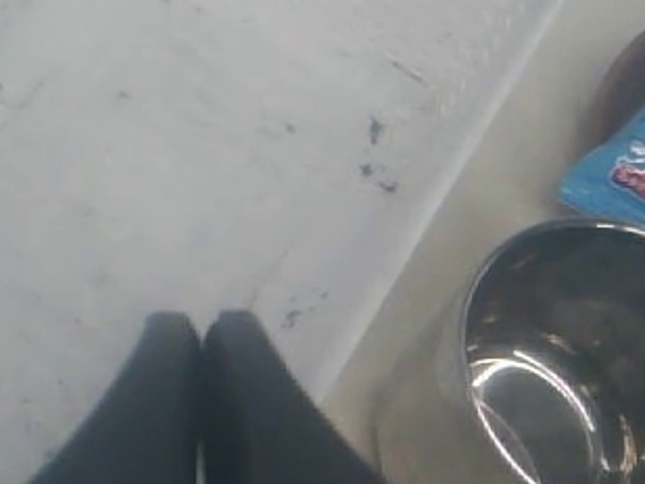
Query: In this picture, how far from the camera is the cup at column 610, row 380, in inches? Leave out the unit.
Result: 11
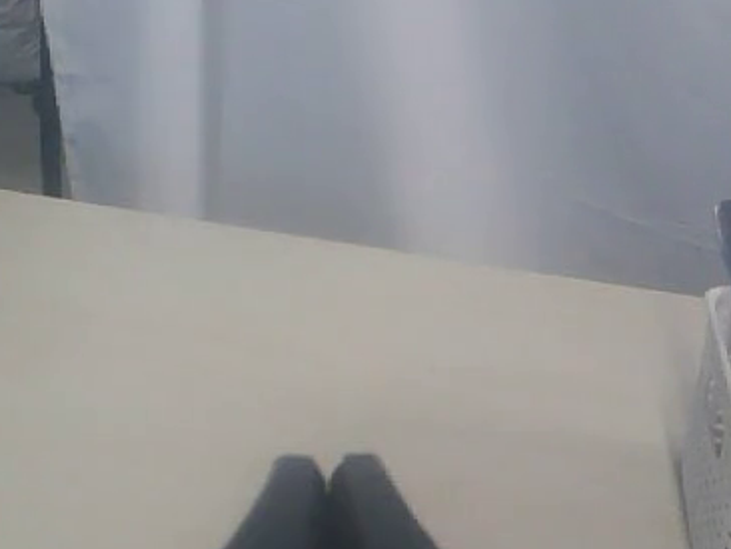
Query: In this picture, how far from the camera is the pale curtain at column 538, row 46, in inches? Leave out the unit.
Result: 36
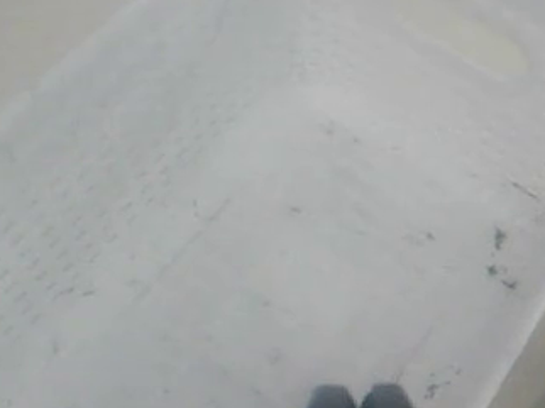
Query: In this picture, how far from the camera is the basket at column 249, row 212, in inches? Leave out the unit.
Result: 13
